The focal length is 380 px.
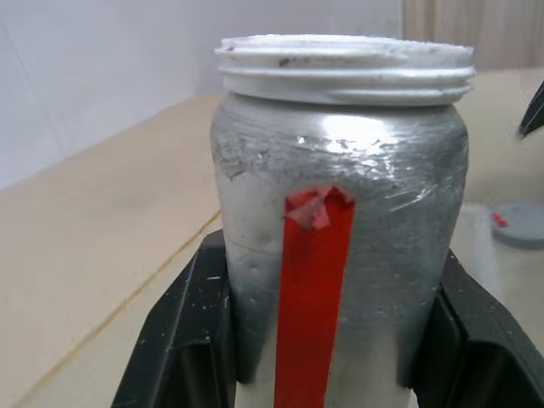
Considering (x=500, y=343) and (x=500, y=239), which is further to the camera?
(x=500, y=239)

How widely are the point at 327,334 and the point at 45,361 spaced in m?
0.236

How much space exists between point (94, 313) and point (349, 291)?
9.84 inches

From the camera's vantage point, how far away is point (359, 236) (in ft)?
0.183

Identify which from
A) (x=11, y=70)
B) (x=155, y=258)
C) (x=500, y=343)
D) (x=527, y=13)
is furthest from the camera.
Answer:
(x=527, y=13)

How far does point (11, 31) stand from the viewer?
1.769 ft

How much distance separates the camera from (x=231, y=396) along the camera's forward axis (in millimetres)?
68

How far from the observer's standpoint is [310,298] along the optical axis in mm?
58

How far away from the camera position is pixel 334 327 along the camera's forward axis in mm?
60

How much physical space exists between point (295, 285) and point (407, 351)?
0.087 feet

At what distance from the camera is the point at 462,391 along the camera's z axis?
0.061 m

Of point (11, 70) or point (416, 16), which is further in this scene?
point (416, 16)

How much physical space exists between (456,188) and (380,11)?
2.748ft

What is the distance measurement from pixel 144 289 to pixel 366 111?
253 millimetres

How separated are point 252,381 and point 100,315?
22.1cm

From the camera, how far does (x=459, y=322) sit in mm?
60

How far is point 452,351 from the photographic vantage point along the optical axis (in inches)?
2.37

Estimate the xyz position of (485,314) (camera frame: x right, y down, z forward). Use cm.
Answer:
(3.6, 1.9, 6.2)

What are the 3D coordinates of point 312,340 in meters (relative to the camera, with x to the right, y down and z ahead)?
(0.007, 0.023, 0.061)

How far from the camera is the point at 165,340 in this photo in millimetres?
59

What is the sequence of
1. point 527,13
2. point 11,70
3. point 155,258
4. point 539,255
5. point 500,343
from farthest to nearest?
point 527,13 > point 11,70 > point 155,258 > point 539,255 > point 500,343

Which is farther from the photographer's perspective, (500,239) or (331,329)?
(500,239)

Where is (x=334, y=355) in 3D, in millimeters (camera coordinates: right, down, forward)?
(11, 26, 63)
